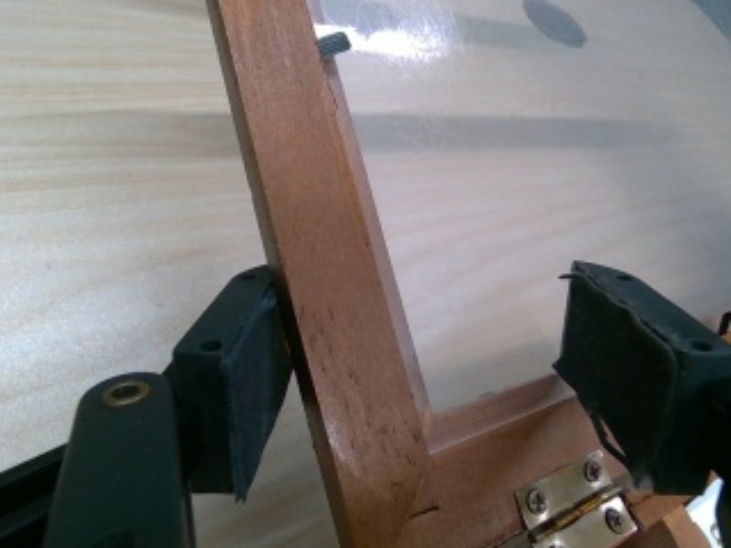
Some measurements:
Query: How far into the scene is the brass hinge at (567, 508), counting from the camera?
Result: The camera is 0.078 m from the brass hinge at (567, 508).
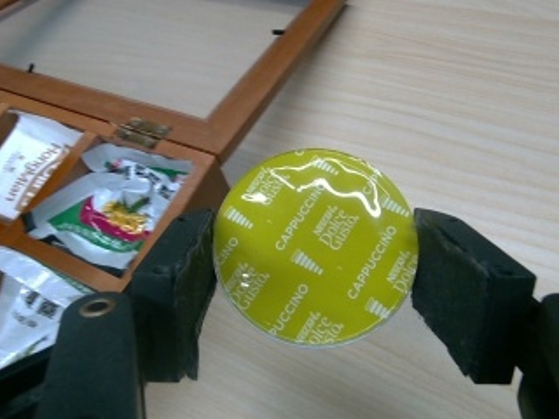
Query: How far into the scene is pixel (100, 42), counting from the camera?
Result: The camera is 0.302 m from pixel (100, 42).
